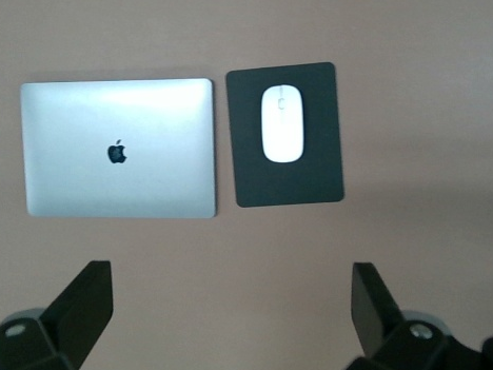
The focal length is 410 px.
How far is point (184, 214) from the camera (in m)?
0.63
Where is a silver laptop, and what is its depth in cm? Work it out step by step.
Position in the image: (117, 148)
Opposite edges: (24, 152), (213, 148)
Apparent size = sqrt((213 - 24)**2 + (152 - 148)**2) = 189 px
Physical size ~ 30.3 cm
Depth = focal length * physical size / apparent size = 410 * 30.3 / 189 = 65.7 cm
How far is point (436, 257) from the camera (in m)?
0.61
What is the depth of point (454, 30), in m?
0.58
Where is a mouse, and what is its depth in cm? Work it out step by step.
Position in the image: (280, 102)
Opposite edges: (282, 84), (282, 162)
Apparent size = 162 - 84 = 78 px
Physical size ~ 11.4 cm
Depth = focal length * physical size / apparent size = 410 * 11.4 / 78 = 59.9 cm
